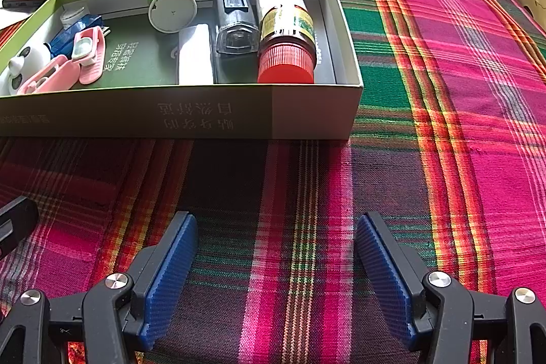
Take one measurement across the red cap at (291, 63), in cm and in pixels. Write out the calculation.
Real size ~ 2.6 cm
Endpoints: (259, 63), (313, 63)
Size in pixels = 313 - 259 = 54 px
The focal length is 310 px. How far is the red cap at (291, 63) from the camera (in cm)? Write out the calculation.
Depth = focal length * real size / size in pixels = 310 * 2.6 / 54 = 14.9 cm
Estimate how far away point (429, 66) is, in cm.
18.7
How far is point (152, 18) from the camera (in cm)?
19.3
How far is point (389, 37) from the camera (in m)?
0.207
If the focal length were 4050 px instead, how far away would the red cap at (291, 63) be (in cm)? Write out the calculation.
Depth = focal length * real size / size in pixels = 4050 * 2.6 / 54 = 195.0 cm
